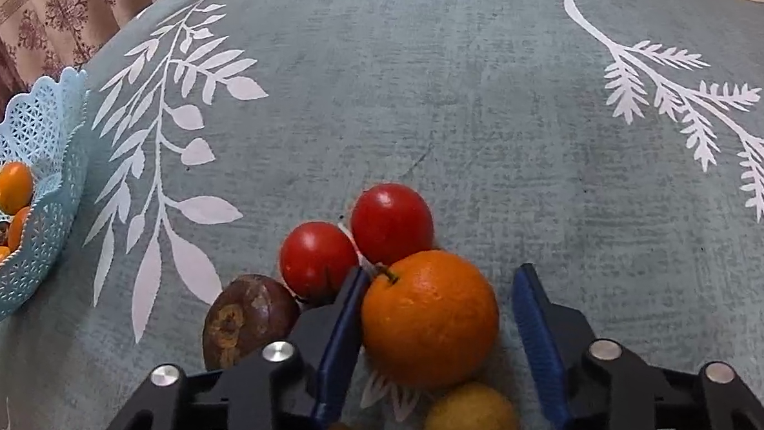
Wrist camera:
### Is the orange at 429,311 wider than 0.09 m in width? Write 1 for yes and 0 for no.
0

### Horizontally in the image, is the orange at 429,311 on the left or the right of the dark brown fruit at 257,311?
Right

